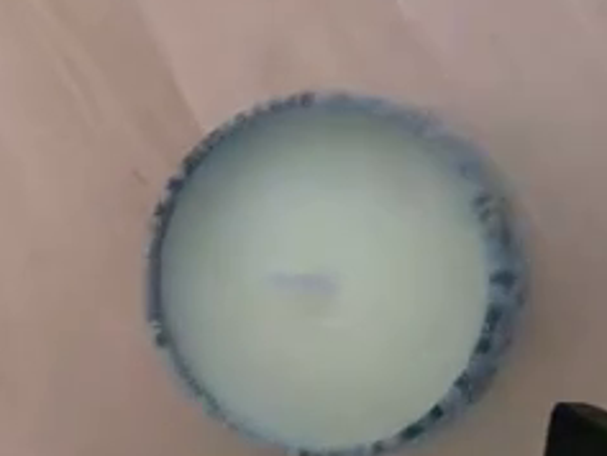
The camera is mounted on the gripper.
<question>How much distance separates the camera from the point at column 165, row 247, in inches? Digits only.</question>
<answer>5.7</answer>
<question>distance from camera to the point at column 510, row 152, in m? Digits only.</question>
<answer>0.162</answer>
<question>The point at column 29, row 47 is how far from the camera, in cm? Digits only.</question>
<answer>19.8</answer>
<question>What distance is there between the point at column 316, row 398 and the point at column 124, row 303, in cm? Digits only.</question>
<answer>6.6</answer>
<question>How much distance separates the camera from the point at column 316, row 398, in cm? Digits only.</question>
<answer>13.8</answer>
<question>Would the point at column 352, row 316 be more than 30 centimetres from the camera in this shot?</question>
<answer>No</answer>
